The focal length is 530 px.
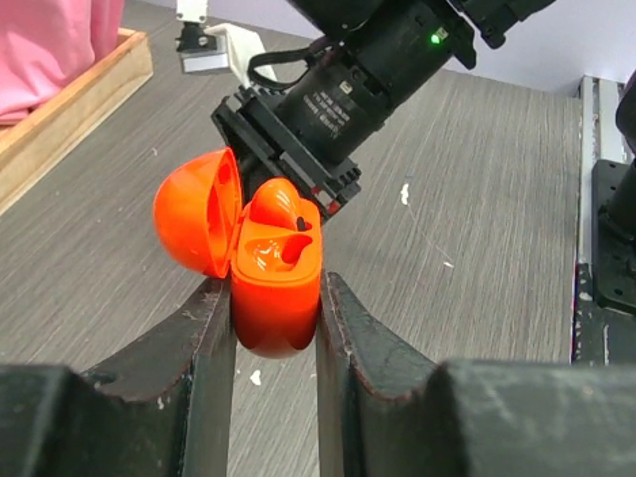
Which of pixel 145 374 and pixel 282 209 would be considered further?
pixel 282 209

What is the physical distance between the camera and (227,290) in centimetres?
12.1

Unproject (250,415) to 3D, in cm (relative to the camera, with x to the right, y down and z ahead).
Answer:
(-4.2, 10.9, 32.9)

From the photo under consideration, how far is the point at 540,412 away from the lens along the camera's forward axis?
0.034m

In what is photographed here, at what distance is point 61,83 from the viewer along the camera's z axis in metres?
0.524

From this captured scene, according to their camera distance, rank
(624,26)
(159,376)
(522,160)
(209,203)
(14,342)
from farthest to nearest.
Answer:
(624,26)
(522,160)
(14,342)
(209,203)
(159,376)

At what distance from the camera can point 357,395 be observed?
6.6cm

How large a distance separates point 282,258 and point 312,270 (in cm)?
1.1

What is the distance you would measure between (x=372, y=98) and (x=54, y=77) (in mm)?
380

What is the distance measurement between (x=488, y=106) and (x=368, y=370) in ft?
2.018

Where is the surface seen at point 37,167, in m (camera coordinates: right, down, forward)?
(-0.256, -0.065, 0.464)

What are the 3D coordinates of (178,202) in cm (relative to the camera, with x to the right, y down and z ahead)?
(-3.0, -0.8, 11.3)

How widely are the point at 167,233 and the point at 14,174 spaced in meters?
0.399

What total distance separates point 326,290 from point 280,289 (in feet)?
0.048

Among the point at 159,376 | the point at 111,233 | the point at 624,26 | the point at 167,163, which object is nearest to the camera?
the point at 159,376

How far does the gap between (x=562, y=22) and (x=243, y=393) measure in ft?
2.026

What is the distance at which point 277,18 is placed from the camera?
775mm

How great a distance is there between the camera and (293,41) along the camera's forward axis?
28.78 inches

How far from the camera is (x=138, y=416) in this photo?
0.045m

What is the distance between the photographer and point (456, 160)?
1.797 ft

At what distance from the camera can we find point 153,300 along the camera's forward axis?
15.16 inches

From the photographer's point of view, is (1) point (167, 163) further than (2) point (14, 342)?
Yes
